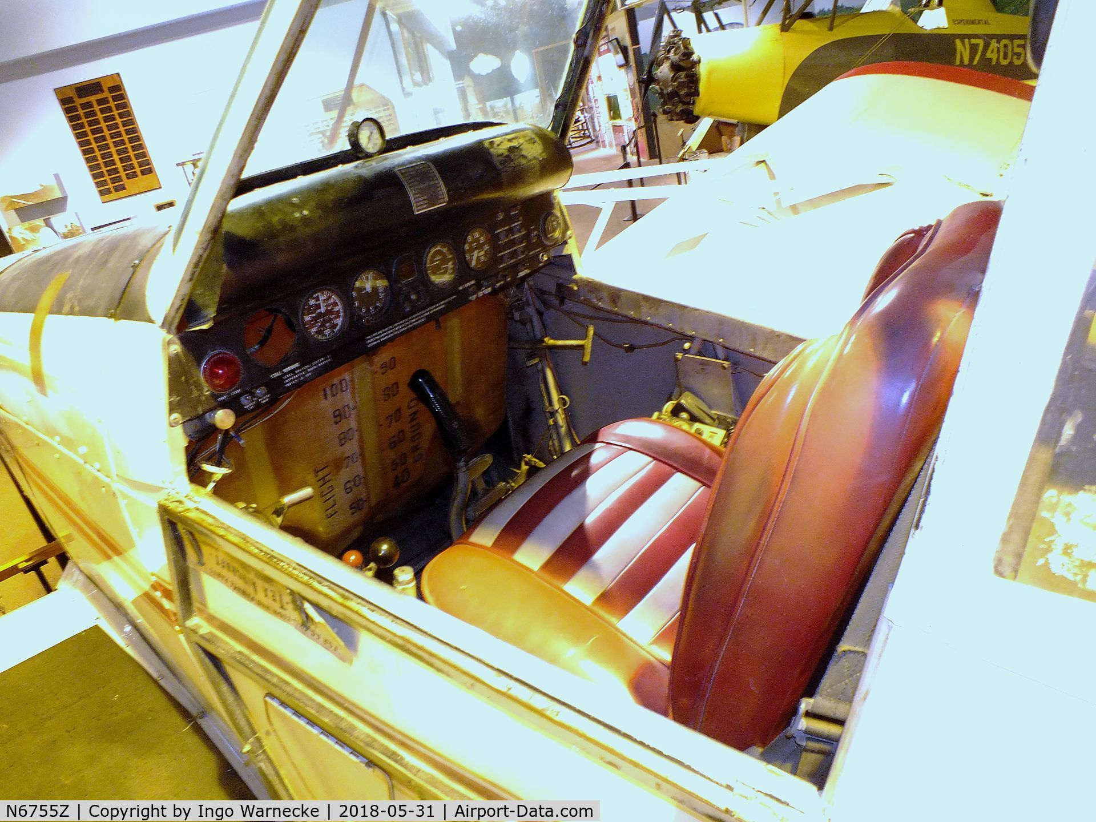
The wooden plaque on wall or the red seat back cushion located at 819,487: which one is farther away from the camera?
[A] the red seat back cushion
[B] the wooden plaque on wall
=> B
